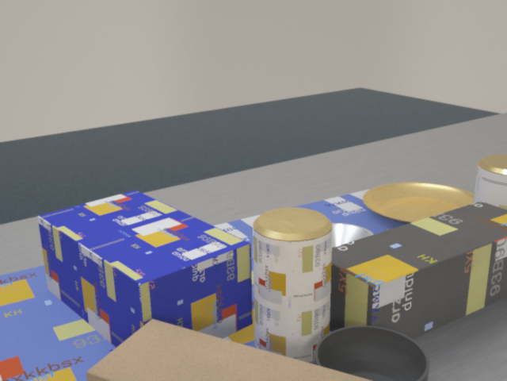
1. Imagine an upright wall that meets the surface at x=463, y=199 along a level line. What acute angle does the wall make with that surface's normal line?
28°
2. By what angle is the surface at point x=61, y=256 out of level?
90°
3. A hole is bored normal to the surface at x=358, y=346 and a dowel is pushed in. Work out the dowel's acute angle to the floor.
12°
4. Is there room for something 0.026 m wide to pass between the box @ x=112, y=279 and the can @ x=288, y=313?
No
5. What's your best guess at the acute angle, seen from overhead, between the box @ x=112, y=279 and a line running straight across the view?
49°
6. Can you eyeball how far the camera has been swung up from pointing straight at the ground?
71°
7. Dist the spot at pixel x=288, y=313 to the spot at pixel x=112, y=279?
0.153 m
